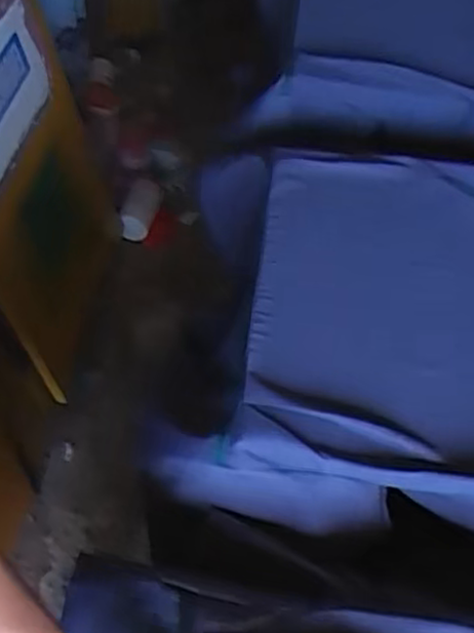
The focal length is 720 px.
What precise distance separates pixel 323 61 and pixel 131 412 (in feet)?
3.097

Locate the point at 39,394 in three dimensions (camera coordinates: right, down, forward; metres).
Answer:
(-0.400, 0.157, 1.461)

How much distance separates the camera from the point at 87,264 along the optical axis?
1.671 meters

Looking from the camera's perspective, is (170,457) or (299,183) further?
(299,183)

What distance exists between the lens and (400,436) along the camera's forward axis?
0.650 meters

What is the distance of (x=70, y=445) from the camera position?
1616 millimetres

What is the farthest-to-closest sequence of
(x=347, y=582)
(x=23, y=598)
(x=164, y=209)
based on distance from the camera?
1. (x=164, y=209)
2. (x=347, y=582)
3. (x=23, y=598)

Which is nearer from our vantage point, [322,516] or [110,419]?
[322,516]

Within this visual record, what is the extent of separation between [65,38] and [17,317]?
0.972 metres

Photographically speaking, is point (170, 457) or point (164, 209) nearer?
point (170, 457)

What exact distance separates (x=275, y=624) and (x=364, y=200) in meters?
0.488

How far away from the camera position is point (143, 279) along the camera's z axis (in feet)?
6.171

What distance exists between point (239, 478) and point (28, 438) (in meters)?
0.884

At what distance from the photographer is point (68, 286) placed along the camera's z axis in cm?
155.3

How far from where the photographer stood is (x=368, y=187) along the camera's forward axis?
870mm

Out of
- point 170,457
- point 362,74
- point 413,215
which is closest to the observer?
point 170,457

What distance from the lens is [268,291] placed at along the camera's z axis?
0.763 metres

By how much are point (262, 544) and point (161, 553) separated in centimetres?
8.4

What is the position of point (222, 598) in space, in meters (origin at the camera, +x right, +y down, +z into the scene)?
(-0.012, 0.210, 0.568)

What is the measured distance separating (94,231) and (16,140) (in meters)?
0.410

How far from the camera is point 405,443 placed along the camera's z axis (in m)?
0.647

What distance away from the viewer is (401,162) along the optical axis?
888 millimetres

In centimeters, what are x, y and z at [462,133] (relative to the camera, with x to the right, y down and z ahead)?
(31.2, -25.4, 100.6)
